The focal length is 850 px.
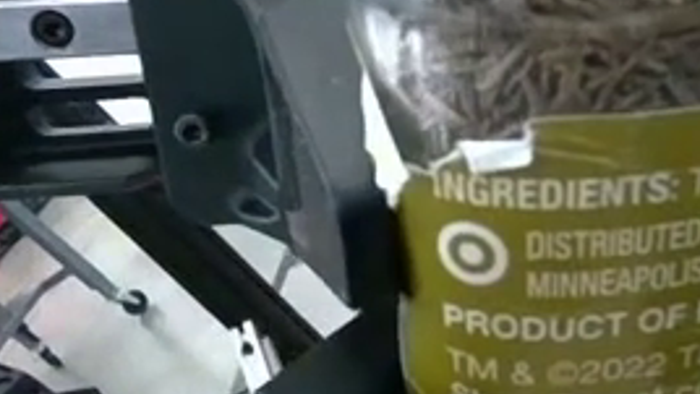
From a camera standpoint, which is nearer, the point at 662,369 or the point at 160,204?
the point at 662,369

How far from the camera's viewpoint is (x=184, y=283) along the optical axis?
2.061 ft

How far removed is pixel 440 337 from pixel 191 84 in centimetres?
7.0

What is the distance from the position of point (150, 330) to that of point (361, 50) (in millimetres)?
3786

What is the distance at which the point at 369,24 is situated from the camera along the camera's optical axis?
0.063 metres

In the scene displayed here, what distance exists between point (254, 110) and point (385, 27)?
0.230ft

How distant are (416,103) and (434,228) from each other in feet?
0.034

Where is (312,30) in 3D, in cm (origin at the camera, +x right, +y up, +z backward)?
(-0.3, 1.7, -8.7)

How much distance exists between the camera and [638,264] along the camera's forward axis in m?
0.062

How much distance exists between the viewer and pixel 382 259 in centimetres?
7.0

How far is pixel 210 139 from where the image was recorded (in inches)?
5.18

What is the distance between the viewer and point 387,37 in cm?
6.1

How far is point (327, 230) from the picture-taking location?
73 millimetres

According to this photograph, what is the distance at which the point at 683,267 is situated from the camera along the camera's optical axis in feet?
0.204

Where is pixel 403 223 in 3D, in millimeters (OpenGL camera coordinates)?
(5, -2, -70)

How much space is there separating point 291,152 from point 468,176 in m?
0.032

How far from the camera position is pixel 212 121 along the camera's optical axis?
0.430 ft

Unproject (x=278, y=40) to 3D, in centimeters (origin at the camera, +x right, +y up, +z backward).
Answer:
(-0.7, 1.6, -8.7)

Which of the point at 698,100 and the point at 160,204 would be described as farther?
the point at 160,204

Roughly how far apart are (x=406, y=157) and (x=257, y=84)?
0.216 feet
